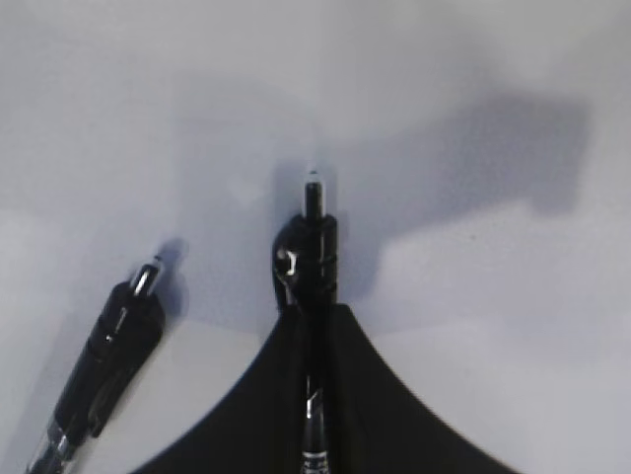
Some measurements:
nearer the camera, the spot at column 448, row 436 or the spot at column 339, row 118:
spot at column 448, row 436
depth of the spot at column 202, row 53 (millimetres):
103
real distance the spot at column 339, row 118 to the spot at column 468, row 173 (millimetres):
33
